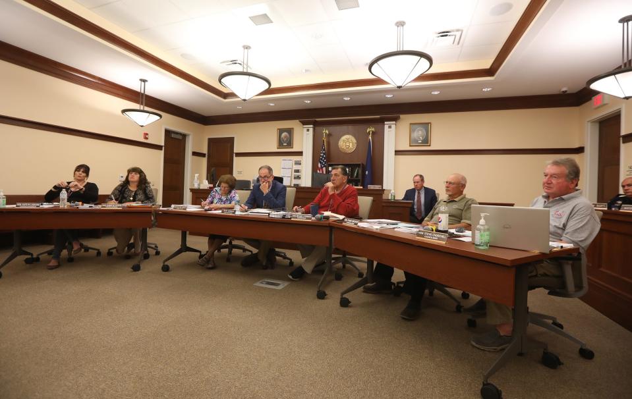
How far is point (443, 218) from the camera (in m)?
1.993
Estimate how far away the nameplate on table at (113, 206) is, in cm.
339.5
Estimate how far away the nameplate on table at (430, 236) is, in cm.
181.4
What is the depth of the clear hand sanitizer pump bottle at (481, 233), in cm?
156.7
